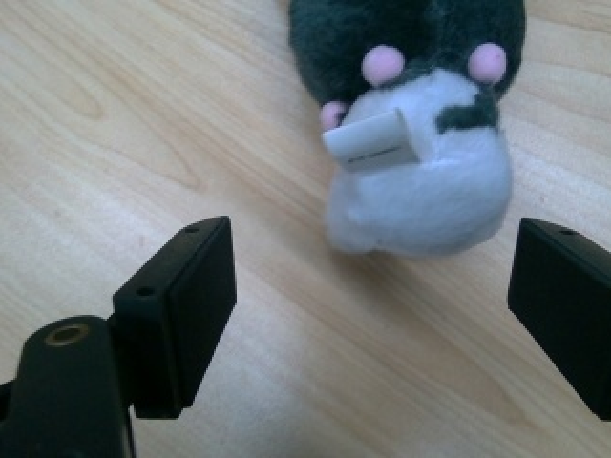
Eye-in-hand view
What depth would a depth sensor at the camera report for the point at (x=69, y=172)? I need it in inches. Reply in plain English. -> The point at (x=69, y=172) has a depth from the camera of 6 inches.
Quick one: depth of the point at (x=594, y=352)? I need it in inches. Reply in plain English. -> In this image, the depth of the point at (x=594, y=352) is roughly 3 inches.
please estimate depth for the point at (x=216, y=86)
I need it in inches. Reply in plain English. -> In this image, the depth of the point at (x=216, y=86) is roughly 6 inches.
